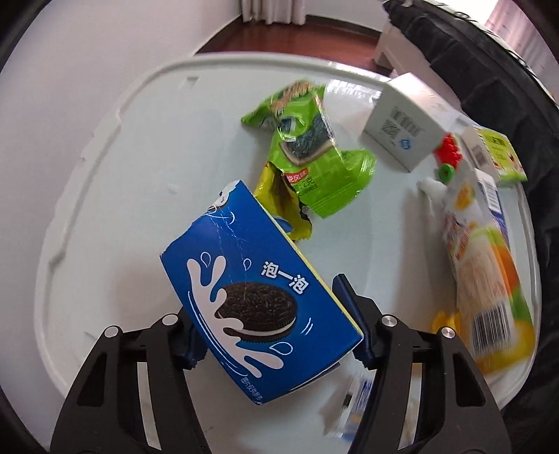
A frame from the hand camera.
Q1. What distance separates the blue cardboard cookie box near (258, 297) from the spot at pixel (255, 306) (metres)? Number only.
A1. 0.003

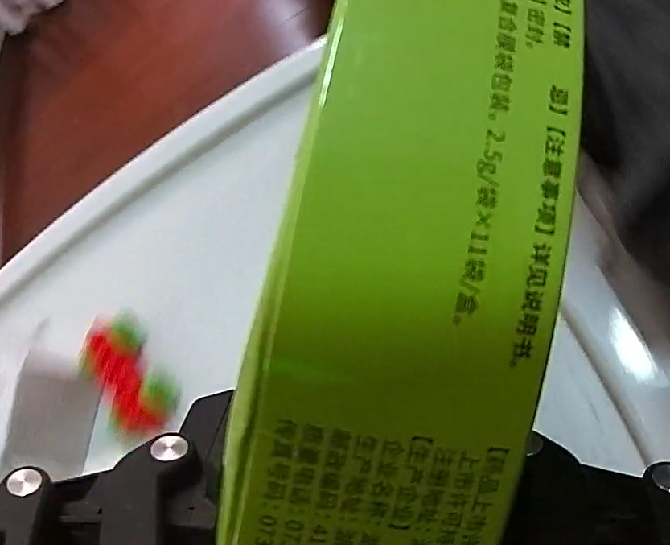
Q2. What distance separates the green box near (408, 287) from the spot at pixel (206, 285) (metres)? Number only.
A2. 0.211

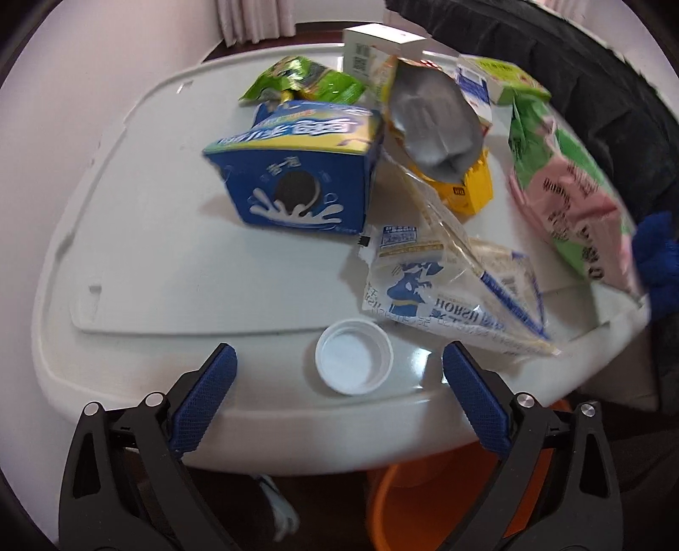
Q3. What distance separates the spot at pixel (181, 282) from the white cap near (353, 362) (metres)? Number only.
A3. 0.100

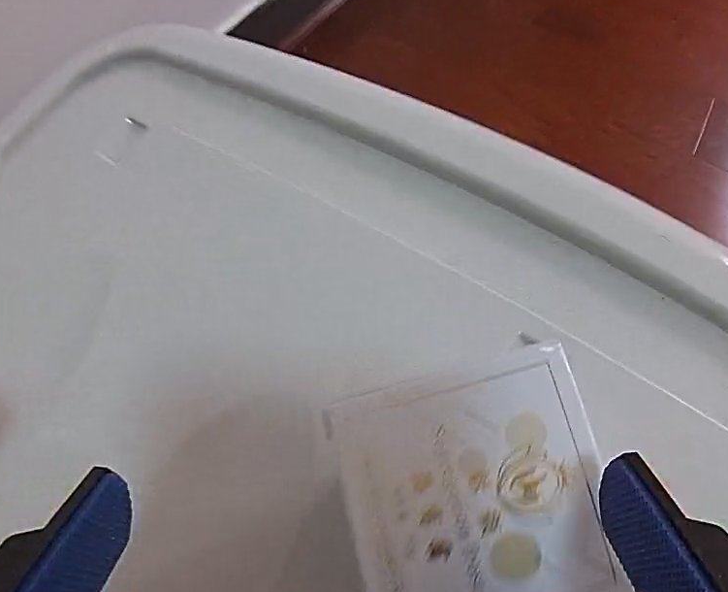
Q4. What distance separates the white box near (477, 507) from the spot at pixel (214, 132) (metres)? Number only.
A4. 0.219

